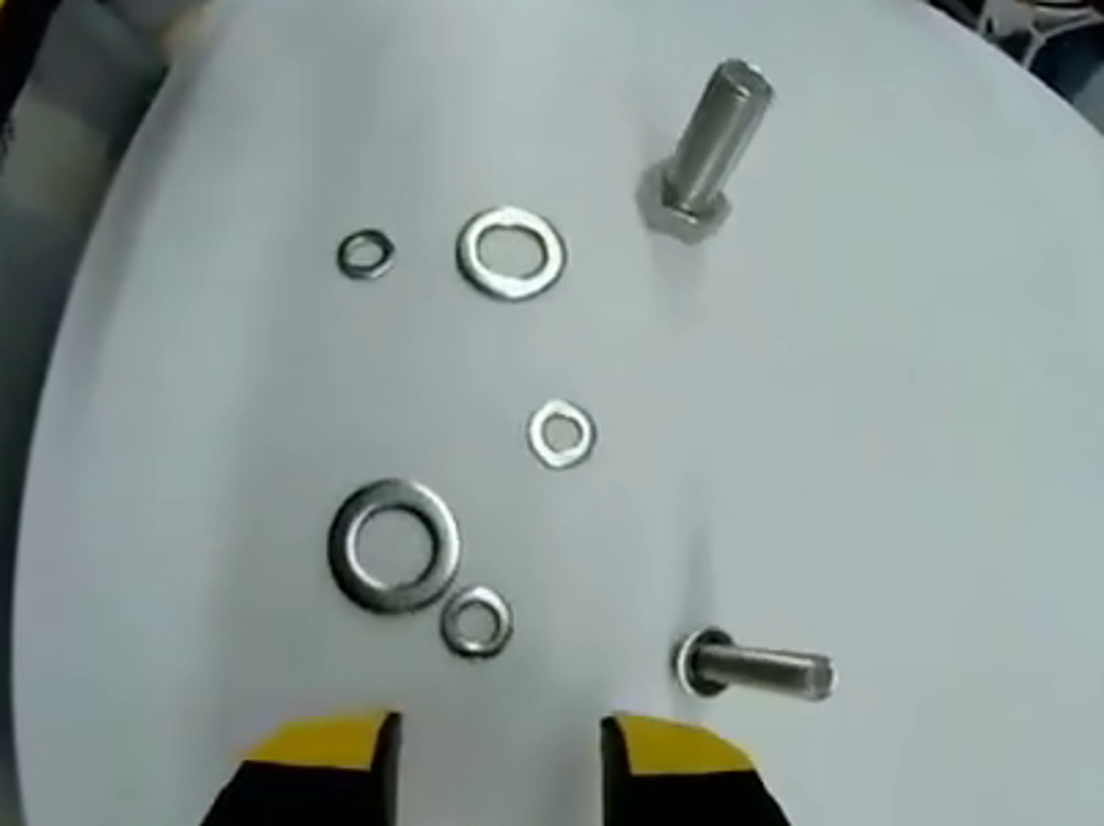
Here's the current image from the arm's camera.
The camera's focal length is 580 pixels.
1. For my lab report, what is the width of the small washer @ (476, 596)?
Approximately 0.019 m
2. What depth would a depth sensor at the camera report for the small washer @ (476, 596)?
Approximately 0.151 m
